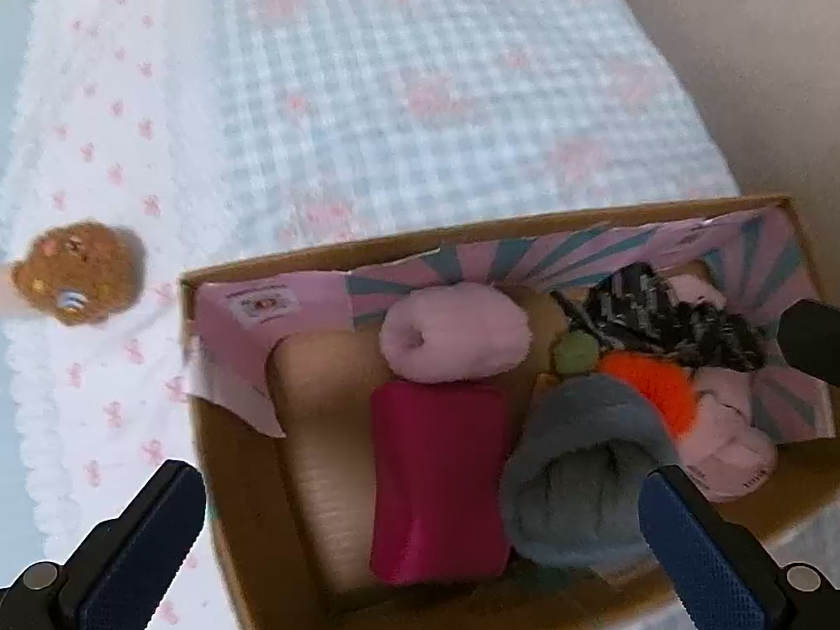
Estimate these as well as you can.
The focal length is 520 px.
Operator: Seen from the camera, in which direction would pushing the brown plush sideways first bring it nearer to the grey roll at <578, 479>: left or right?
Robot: Right
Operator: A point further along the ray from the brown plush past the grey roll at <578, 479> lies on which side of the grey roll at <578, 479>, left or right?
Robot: Right
